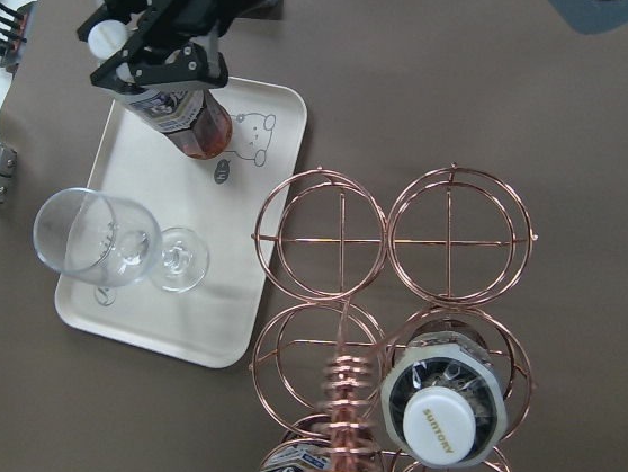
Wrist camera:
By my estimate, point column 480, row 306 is 20.4 inches from the camera.
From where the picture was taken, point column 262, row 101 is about 22.6 inches away.
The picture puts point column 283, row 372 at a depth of 20.9 inches.
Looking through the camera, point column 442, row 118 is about 21.7 inches away.
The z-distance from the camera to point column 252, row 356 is 21.0 inches.
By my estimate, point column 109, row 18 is 14.3 inches from the camera.
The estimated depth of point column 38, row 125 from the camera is 23.7 inches.
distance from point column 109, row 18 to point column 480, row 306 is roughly 16.1 inches
